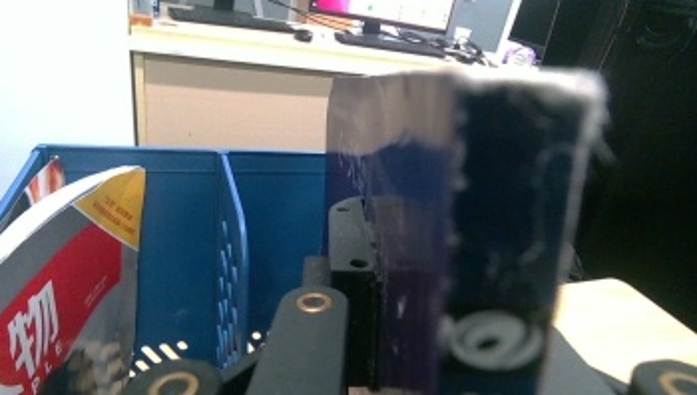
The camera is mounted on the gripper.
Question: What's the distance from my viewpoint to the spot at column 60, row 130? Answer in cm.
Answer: About 123.2 cm

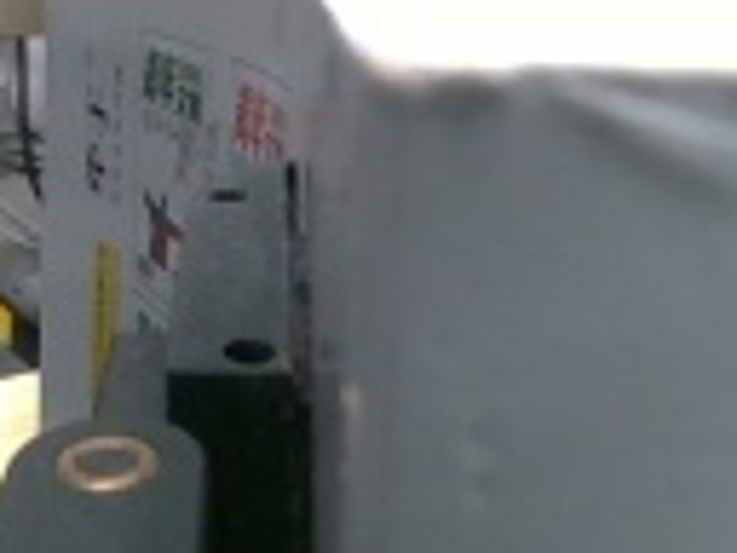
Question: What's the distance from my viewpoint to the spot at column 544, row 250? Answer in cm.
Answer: About 5.2 cm

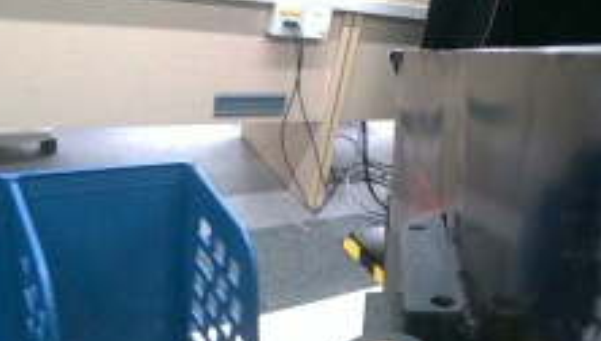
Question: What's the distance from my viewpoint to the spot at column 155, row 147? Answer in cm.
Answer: About 222.3 cm

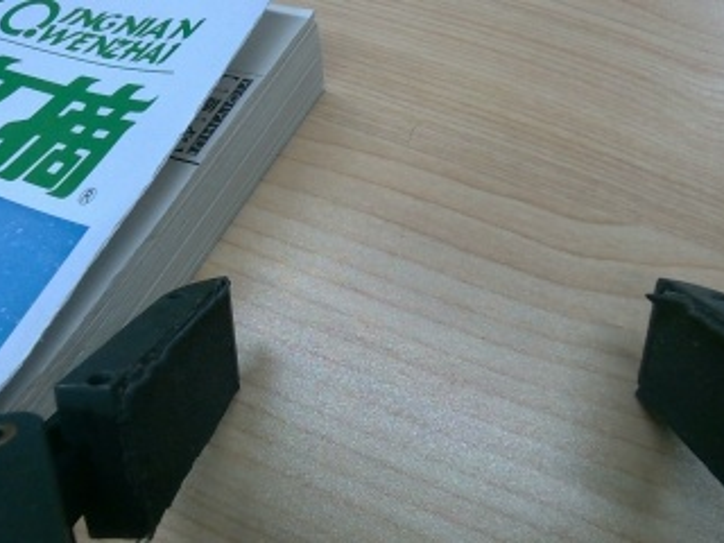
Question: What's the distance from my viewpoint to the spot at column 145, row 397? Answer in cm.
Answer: About 6.6 cm

